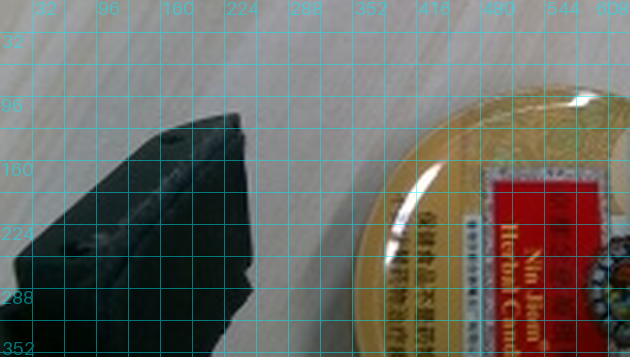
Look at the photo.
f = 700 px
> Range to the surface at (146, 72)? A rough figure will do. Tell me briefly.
Approximately 15 cm.
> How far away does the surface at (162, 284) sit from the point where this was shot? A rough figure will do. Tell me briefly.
8 cm, roughly.
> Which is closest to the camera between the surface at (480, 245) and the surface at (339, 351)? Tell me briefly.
Closer: the surface at (480, 245)
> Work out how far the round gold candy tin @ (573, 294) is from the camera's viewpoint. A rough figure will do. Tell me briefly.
I'd estimate 11 cm.
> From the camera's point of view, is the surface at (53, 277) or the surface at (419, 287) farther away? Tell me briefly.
The surface at (419, 287) is the more distant one.
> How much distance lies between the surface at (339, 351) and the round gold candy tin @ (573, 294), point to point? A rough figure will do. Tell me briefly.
Around 5 cm, point to point.
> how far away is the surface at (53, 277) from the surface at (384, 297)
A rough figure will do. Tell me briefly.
Roughly 6 cm.
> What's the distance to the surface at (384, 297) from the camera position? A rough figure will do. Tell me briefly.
11 cm or so.
